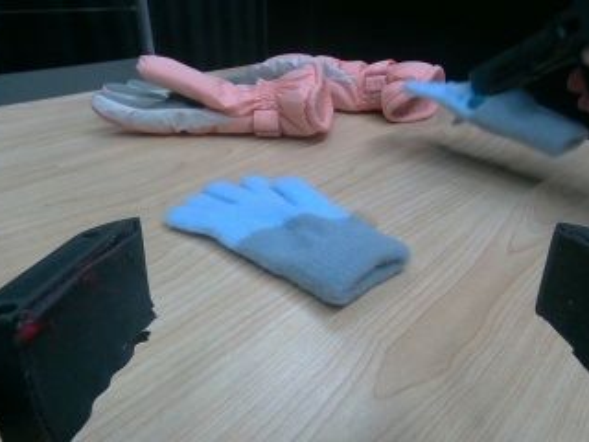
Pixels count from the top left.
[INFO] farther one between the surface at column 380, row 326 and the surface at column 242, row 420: the surface at column 380, row 326
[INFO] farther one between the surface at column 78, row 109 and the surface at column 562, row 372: the surface at column 78, row 109
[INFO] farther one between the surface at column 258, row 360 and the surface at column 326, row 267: the surface at column 326, row 267
